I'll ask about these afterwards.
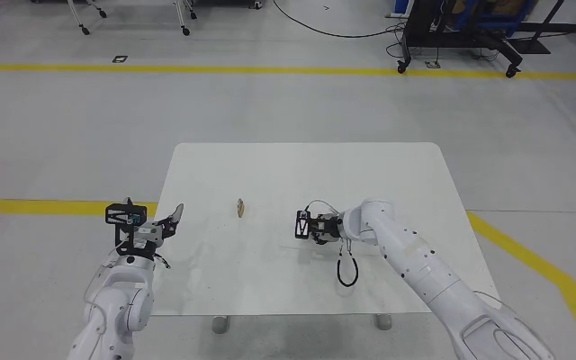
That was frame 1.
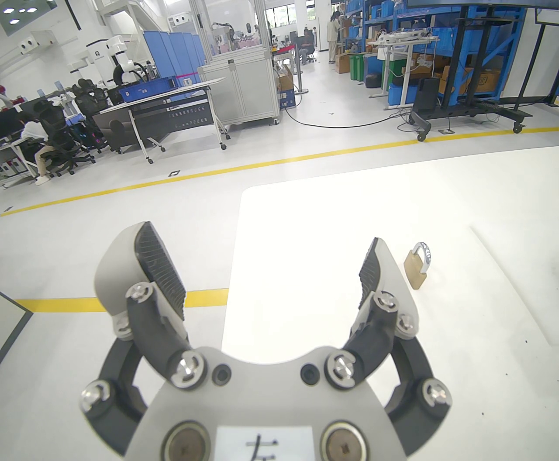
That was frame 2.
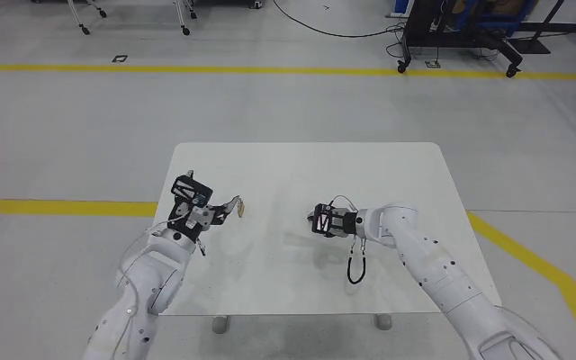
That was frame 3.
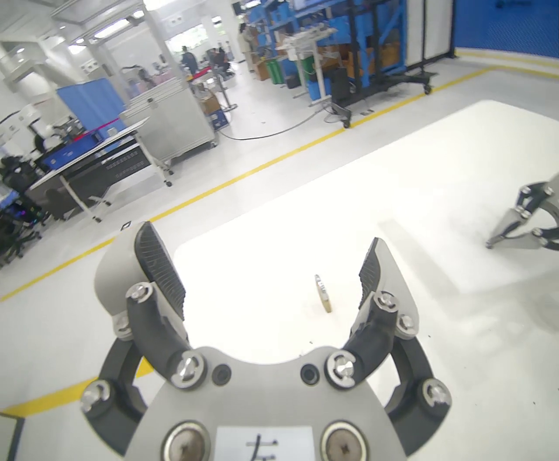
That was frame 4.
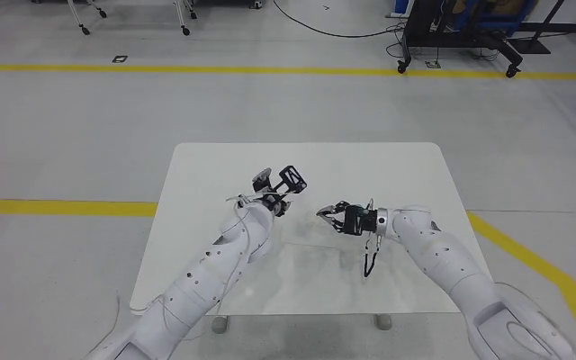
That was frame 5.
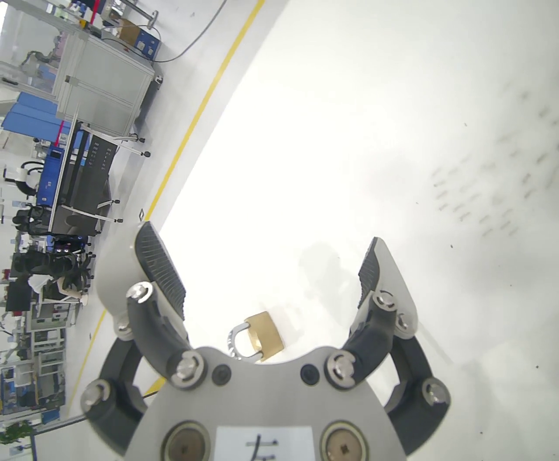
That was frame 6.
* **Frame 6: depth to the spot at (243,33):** 145cm
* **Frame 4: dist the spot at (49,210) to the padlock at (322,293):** 431cm
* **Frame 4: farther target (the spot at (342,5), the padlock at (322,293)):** The spot at (342,5)
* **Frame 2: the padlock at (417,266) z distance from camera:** 26cm
